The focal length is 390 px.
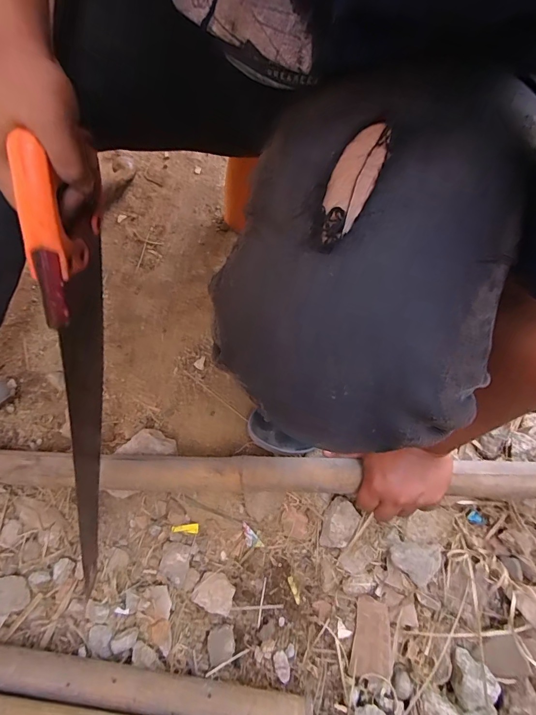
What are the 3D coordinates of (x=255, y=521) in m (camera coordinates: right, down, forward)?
(-0.018, 0.234, 0.553)

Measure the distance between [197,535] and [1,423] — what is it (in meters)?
0.341

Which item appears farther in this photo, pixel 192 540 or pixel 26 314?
pixel 26 314

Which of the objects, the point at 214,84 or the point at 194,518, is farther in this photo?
the point at 194,518

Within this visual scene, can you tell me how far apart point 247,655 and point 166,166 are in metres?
0.792

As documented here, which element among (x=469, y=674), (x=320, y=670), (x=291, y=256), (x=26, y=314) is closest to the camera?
(x=291, y=256)

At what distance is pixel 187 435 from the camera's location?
1.951ft

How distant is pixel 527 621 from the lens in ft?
1.523

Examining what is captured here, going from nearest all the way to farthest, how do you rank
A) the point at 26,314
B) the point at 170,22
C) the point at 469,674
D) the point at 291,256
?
1. the point at 291,256
2. the point at 170,22
3. the point at 469,674
4. the point at 26,314

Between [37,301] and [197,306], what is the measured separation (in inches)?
10.67

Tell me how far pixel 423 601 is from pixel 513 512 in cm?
16.9

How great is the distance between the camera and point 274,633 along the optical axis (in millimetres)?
524

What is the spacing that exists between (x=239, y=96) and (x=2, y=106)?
0.247 meters

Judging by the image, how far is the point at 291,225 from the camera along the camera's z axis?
18.6 cm

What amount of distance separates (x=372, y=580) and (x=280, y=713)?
0.604ft

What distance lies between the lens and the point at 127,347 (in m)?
0.628

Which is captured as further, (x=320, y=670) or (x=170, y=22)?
(x=320, y=670)

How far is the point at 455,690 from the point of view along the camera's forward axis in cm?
47.0

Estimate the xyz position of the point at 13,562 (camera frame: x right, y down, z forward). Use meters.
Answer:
(-0.344, 0.277, 0.524)

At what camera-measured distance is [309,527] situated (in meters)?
0.537

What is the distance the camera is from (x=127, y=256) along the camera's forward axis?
0.672 m

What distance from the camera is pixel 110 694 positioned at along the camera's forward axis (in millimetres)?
444

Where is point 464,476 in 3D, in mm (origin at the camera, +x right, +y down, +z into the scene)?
(231, 140, 455)
